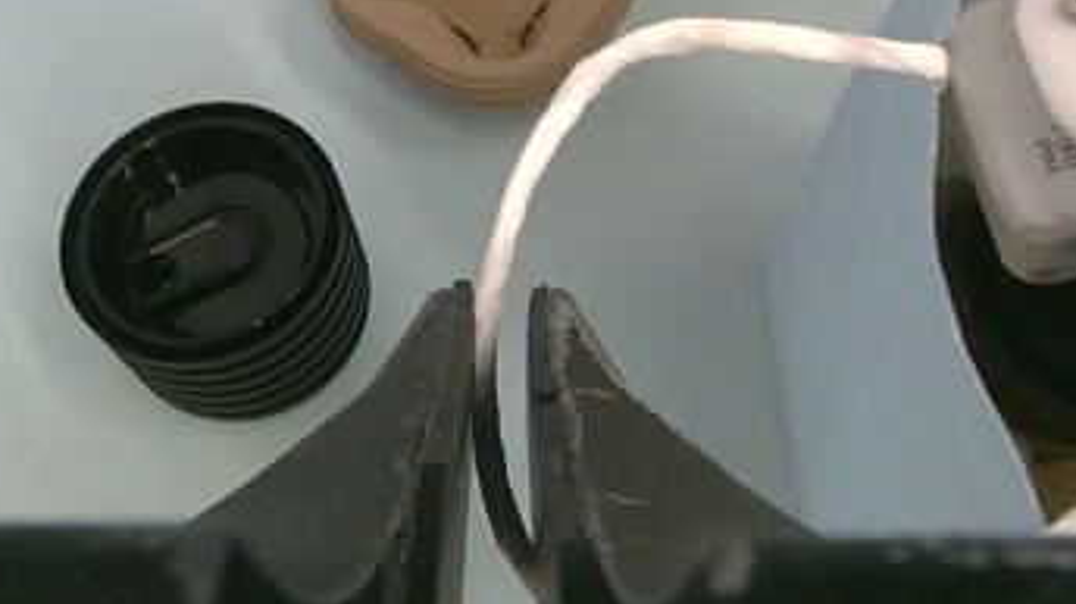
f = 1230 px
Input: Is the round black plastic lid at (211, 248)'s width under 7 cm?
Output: No.
